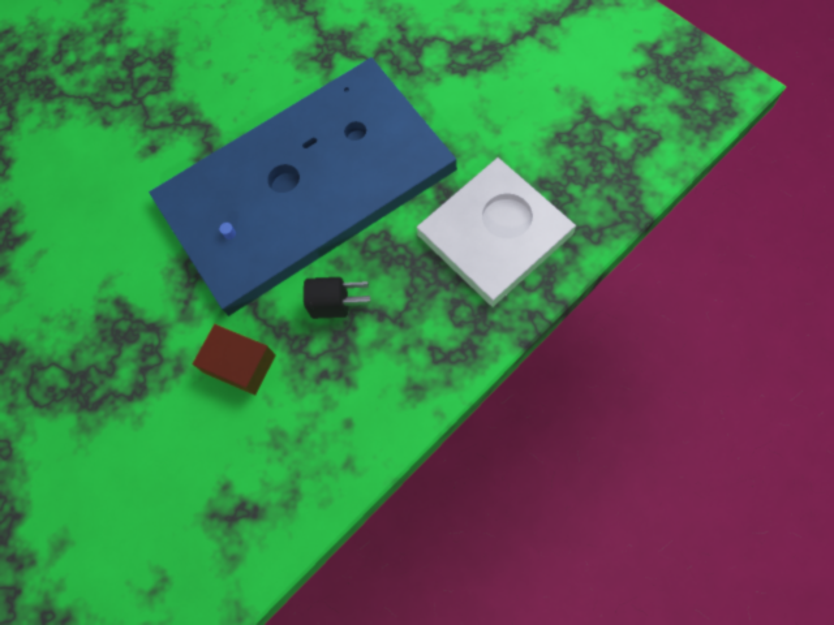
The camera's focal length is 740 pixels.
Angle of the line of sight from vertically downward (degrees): 20 degrees
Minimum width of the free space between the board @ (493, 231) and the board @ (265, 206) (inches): 0.8 inches
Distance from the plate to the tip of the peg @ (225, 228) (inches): 0.4 inches
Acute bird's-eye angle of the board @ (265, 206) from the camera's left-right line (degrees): 34 degrees
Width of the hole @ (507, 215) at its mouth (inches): 1.4 inches
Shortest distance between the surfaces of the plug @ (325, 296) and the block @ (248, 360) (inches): 1.4 inches
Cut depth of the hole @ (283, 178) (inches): 0.5 inches
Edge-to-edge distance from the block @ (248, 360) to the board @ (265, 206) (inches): 0.5 inches
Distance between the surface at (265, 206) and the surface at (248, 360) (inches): 4.7 inches
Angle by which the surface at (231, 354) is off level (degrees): 0 degrees
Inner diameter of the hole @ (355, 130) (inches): 0.7 inches
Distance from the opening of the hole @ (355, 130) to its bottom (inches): 0.5 inches
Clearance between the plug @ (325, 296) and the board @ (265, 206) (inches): 0.8 inches
